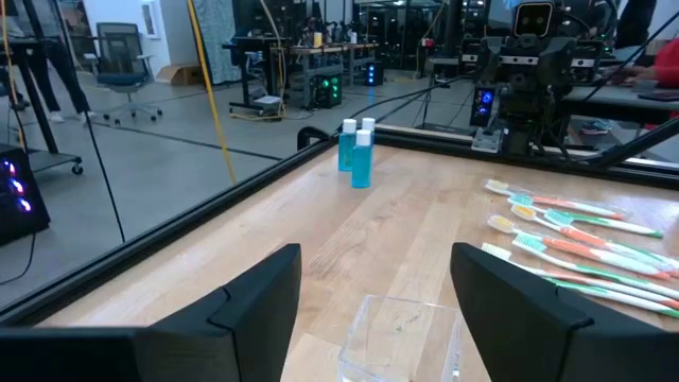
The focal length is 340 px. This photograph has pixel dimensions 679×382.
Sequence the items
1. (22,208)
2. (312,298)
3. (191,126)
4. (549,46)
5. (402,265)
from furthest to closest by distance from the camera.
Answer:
1. (191,126)
2. (22,208)
3. (549,46)
4. (402,265)
5. (312,298)

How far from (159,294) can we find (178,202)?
2273 mm

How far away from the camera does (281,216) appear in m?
0.465

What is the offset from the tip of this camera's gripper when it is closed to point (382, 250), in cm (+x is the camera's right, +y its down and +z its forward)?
(3.6, 4.6, 28.9)

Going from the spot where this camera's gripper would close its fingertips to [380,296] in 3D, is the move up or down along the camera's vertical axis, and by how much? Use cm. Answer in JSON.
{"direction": "down", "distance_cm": 7.9}

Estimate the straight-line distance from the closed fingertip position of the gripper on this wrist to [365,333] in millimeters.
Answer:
204

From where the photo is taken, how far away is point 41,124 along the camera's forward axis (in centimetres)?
279.6

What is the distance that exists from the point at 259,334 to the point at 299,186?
19.40 inches

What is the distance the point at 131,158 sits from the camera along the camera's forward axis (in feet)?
10.350

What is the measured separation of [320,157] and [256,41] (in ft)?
14.868

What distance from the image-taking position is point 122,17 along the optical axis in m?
4.992

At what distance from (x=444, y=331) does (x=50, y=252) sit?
2.253 metres

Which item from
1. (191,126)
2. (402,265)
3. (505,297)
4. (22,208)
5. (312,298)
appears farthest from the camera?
(191,126)

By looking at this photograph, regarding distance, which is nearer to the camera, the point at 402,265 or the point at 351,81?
the point at 402,265

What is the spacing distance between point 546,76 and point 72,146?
4172mm

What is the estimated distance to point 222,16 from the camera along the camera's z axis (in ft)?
17.095

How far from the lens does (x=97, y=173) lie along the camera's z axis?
9.271 feet

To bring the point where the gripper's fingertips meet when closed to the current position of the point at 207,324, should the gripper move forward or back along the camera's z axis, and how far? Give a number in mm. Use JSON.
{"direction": "back", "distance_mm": 50}

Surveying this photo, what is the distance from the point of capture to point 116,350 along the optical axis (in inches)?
1.42

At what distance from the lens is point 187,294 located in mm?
327

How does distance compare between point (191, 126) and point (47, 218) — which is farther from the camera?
point (191, 126)

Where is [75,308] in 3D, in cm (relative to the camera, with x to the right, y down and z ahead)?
(-24.1, 10.3, 30.7)

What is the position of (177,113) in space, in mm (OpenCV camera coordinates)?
(-2282, -1130, 4738)

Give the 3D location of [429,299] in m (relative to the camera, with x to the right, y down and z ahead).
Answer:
(0.083, 0.101, 0.328)

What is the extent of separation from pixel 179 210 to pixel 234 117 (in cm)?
258.9

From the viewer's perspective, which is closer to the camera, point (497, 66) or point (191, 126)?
point (497, 66)

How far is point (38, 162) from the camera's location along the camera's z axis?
264.2 centimetres
